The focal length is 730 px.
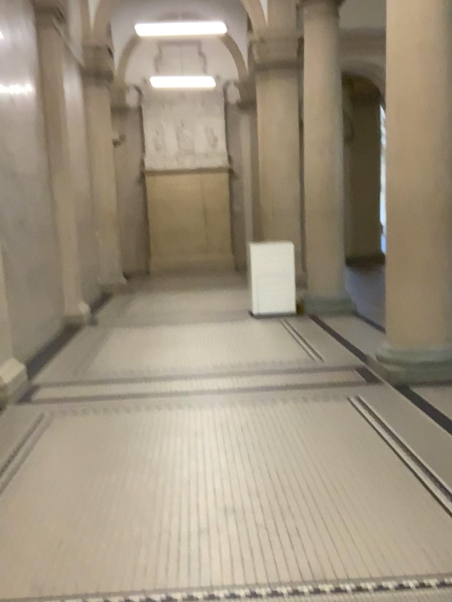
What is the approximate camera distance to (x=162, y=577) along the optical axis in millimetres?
2839

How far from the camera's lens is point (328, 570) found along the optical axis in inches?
112

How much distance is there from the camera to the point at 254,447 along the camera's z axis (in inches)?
172

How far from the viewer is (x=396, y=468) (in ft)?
12.8

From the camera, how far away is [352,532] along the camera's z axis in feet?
10.3

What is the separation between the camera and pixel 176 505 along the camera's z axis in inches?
140

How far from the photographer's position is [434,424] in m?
4.62

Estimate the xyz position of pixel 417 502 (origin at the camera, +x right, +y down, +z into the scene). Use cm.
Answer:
(91, 96, 345)

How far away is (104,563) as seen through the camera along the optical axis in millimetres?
2972

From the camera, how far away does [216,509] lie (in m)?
3.48

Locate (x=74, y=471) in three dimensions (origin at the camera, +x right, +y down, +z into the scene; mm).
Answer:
(-858, 965, 4075)
